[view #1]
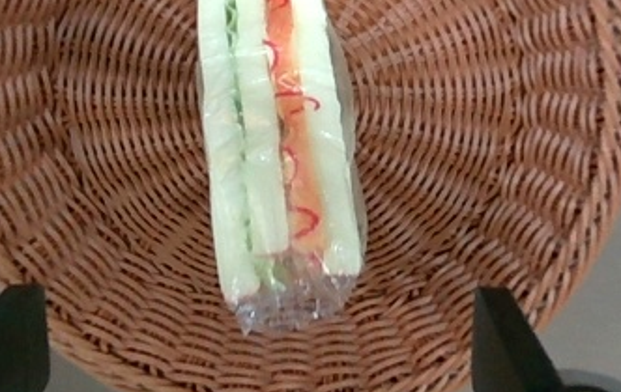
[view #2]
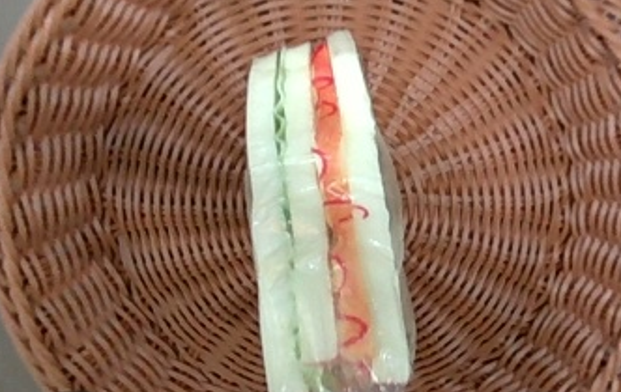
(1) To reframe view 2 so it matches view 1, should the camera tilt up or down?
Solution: down
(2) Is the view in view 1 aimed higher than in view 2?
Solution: no
